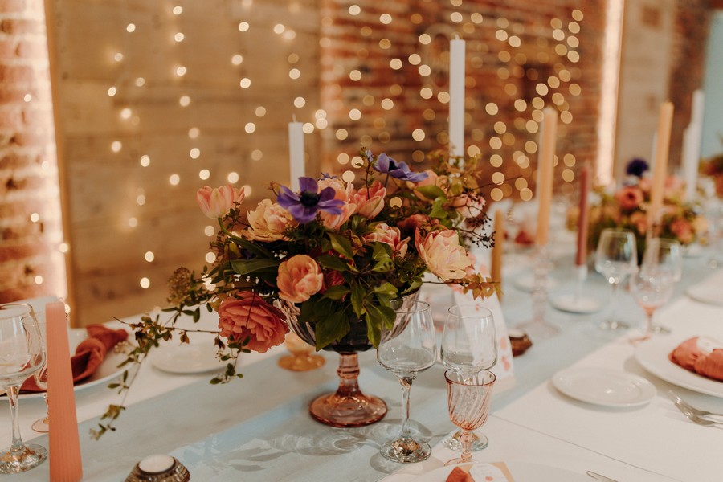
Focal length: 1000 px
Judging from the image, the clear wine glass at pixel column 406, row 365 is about 0.2 m long.
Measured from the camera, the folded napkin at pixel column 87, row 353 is 1.4 m away.
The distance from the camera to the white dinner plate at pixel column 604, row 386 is 1.4 m.
